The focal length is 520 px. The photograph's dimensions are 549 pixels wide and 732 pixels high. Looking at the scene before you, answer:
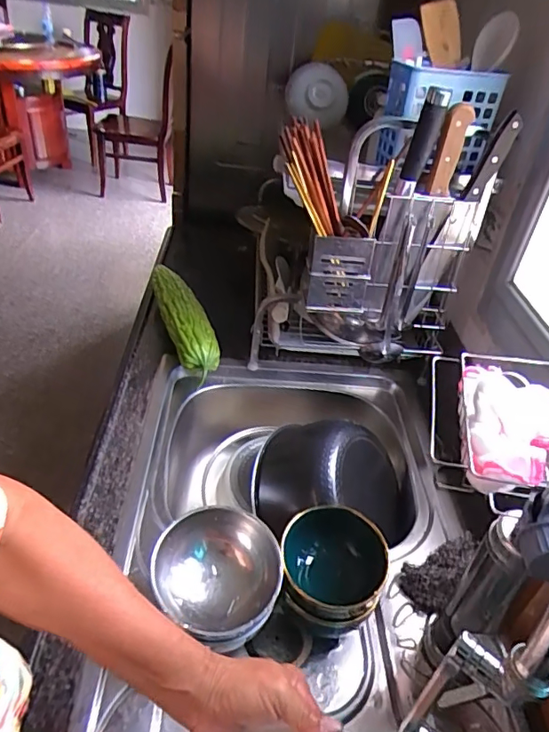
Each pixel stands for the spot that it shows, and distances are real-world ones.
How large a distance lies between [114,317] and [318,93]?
1.55 metres

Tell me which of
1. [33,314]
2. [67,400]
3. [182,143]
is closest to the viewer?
[182,143]

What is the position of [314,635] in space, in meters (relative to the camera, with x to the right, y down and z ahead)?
(0.040, 0.275, 0.528)

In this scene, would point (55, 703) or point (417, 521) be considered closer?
point (55, 703)

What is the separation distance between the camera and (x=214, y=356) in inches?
31.73

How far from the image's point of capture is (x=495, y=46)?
0.73m

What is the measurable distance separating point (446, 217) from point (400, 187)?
0.246ft

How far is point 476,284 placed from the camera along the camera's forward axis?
0.79 meters

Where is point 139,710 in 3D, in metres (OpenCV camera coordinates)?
(-0.123, 0.311, 0.468)

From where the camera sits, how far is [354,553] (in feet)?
1.80

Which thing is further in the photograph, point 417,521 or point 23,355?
point 23,355

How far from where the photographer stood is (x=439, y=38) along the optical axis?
2.207 feet

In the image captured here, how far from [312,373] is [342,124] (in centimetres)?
50.5

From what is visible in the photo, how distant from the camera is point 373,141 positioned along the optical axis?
69.6cm

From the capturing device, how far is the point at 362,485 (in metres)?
0.70

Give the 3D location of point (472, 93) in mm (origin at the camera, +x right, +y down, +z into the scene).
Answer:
(247, -340, 647)

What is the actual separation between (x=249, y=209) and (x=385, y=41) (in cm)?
45.5

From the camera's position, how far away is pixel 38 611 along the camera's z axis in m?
0.38

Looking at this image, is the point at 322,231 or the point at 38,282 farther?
the point at 38,282

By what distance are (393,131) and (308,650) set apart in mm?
614

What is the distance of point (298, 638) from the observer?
543 millimetres

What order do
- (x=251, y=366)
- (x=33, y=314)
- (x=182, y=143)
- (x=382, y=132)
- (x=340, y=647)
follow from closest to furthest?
(x=340, y=647) < (x=382, y=132) < (x=251, y=366) < (x=182, y=143) < (x=33, y=314)

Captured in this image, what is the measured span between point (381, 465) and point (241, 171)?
836 millimetres
